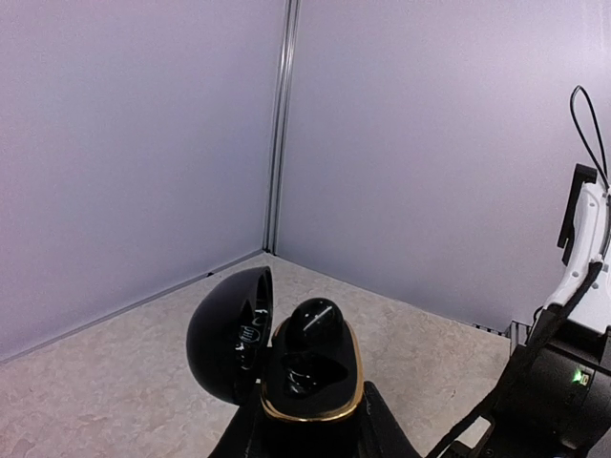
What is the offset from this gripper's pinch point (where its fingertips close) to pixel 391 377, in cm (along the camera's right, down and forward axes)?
(14.5, 20.3, 43.5)

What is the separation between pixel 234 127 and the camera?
80.4 centimetres

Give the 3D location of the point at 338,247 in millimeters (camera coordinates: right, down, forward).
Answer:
(89, 50, 939)

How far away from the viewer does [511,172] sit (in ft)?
2.160

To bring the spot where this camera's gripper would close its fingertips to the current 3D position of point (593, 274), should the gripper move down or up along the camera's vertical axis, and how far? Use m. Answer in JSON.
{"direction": "up", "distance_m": 0.020}

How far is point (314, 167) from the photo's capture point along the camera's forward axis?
92.3 cm

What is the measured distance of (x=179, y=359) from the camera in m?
0.516

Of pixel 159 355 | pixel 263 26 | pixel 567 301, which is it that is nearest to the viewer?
pixel 567 301

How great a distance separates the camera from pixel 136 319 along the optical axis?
0.597 m

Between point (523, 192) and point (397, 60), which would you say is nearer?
point (523, 192)

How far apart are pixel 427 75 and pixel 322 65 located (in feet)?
0.940

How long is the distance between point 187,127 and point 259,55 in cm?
29.2

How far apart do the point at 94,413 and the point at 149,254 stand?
0.384 meters

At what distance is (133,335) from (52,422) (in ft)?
0.789

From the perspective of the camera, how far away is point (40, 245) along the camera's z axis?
461 mm

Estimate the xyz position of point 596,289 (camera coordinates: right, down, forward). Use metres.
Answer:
(0.198, 0.041, 0.168)

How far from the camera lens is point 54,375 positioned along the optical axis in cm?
40.4

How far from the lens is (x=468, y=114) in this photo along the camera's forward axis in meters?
0.680

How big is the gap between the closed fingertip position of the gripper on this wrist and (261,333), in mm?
27

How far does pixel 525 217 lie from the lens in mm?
661

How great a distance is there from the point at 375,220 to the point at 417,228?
4.45 inches

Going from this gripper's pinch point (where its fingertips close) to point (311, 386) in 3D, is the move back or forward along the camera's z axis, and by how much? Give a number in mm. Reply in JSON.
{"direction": "back", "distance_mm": 22}

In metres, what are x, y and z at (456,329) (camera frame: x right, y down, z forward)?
(0.333, 0.222, 0.676)

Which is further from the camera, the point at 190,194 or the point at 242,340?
the point at 190,194

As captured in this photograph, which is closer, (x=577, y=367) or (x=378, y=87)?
(x=577, y=367)

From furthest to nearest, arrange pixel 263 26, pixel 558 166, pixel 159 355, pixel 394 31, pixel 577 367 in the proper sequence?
pixel 263 26 → pixel 394 31 → pixel 558 166 → pixel 159 355 → pixel 577 367

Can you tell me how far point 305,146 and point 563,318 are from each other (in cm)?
82.7
